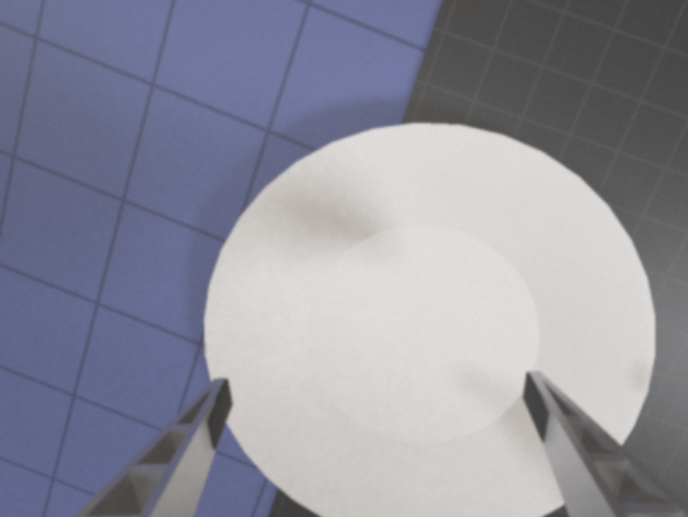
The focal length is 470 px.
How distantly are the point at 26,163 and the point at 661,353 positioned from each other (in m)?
0.240

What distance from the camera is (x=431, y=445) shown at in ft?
0.574

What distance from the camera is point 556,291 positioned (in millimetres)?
152

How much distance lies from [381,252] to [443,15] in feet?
0.257

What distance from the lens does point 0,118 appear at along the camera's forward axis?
7.03 inches

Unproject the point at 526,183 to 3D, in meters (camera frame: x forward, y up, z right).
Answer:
(0.139, 0.023, 0.056)

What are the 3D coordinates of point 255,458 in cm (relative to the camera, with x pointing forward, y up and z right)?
(17.3, -7.3, -3.2)

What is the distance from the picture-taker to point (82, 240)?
0.185 m

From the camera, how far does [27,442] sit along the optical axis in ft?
0.689

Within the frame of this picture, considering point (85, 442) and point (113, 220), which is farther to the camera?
point (85, 442)

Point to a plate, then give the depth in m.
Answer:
(423, 326), 0.166 m

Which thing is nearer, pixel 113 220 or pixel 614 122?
pixel 614 122

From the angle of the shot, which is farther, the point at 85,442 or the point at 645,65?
the point at 85,442

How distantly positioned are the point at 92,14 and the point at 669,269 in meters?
0.214

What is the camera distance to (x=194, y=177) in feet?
0.565

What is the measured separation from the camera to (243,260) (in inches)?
6.23

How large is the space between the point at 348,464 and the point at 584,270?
0.358 ft

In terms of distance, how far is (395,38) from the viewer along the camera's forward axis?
0.497 ft
